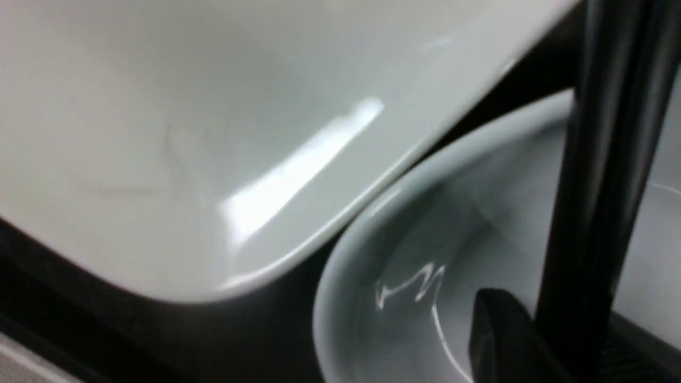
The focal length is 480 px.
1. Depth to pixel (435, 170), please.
Approx. 9.9 centimeters.
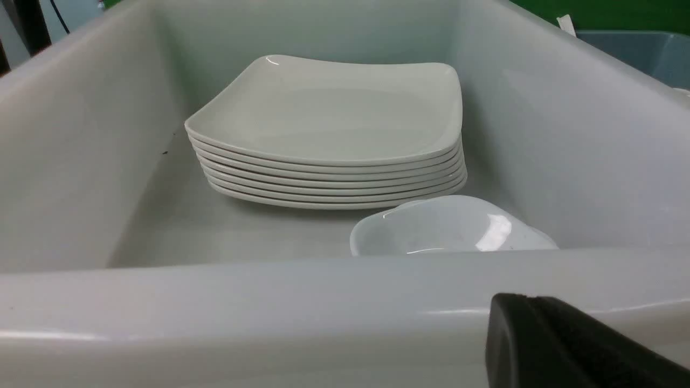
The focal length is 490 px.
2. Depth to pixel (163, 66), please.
Approx. 55.3 centimeters.
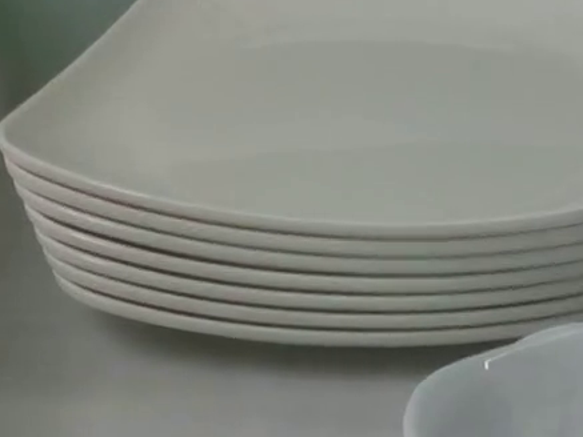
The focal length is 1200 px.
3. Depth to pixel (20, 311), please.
Approx. 46.9 centimeters.
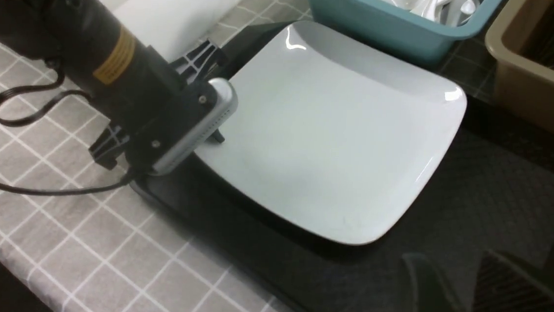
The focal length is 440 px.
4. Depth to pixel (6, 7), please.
Approx. 27.0 centimeters.
